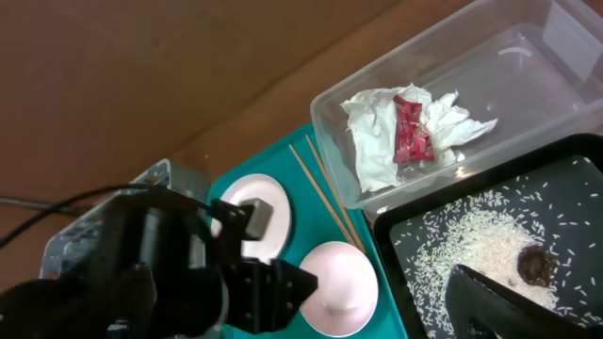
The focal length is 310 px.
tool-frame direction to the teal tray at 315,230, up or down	down
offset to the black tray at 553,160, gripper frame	right 29.9cm, down 6.9cm, forward 25.9cm
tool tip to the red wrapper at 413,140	36.1cm
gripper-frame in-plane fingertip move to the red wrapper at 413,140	right 15.2cm, down 6.7cm
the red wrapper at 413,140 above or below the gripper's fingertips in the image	above
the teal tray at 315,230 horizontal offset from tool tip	right 2.4cm
